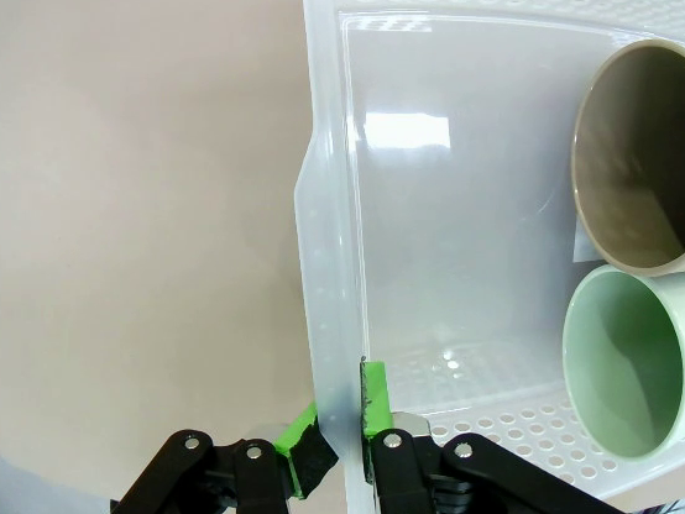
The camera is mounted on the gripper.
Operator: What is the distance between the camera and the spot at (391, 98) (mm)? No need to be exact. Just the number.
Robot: 209
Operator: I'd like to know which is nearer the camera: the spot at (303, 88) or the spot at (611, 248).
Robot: spot at (611, 248)
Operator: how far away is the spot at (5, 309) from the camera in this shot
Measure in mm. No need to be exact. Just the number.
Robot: 277
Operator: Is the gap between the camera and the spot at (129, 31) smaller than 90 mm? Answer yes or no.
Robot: No.
